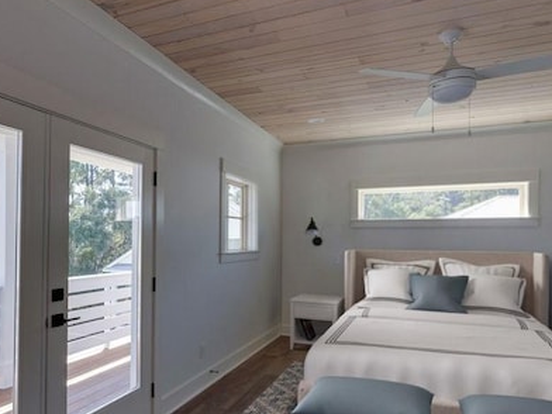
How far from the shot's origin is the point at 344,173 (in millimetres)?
5523

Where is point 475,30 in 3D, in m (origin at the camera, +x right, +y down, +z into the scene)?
(1.15, -1.02, 2.78)

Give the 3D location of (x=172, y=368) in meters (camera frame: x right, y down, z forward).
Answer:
(-0.76, 1.18, 3.01)

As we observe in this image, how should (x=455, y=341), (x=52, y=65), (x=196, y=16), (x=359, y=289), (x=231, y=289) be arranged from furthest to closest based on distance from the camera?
(x=359, y=289)
(x=231, y=289)
(x=455, y=341)
(x=196, y=16)
(x=52, y=65)

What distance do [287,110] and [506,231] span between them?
2.74 m

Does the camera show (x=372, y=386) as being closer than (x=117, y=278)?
Yes

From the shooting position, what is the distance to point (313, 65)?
10.5ft

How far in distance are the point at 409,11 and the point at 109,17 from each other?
5.42 feet

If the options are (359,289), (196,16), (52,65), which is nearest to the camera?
(52,65)

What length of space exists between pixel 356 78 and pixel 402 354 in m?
2.05

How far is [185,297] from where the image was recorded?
10.6 feet

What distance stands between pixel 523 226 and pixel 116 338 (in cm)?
436

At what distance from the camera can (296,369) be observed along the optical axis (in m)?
4.05

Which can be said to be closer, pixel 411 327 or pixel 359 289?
pixel 411 327

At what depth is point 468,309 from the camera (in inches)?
161

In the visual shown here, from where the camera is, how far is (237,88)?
364 cm

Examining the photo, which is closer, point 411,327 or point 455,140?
point 411,327

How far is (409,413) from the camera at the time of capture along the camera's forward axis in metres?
1.86

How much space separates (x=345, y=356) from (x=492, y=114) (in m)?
3.13

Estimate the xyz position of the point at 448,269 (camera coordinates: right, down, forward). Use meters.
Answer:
(1.75, 0.66, 4.64)

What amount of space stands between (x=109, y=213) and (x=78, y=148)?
432 millimetres

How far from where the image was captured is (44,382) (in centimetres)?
190

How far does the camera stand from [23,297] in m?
1.82
